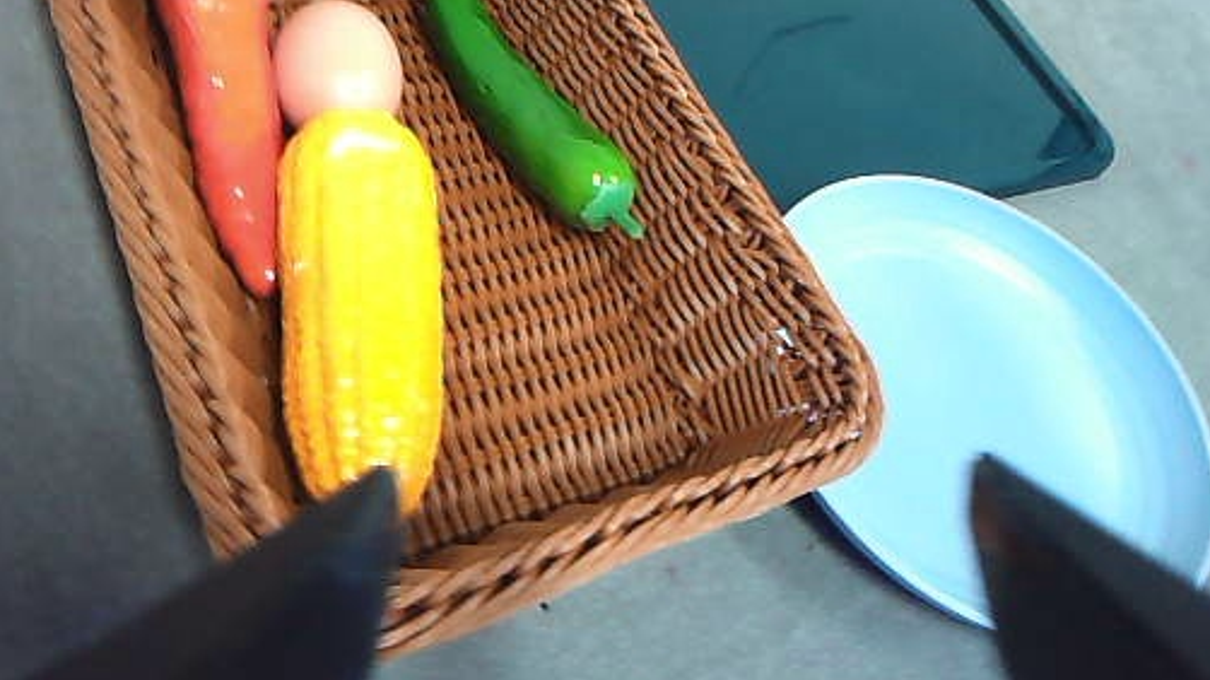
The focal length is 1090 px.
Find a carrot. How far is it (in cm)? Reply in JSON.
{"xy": [220, 71], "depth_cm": 34.8}
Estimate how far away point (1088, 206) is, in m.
0.561
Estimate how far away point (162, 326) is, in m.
0.273
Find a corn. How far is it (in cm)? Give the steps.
Pixel: (360, 297)
Opposite edges: (284, 312), (440, 308)
Span in pixels = √((440 − 284)² + (312 − 308)²) = 156 px
Actual span ≈ 4.3 cm
Depth = focal length × actual span ÷ span in pixels = 1090 × 4.3 ÷ 156 = 30.0 cm
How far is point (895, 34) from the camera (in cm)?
58.9
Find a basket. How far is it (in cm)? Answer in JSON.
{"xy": [695, 370], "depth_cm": 37.9}
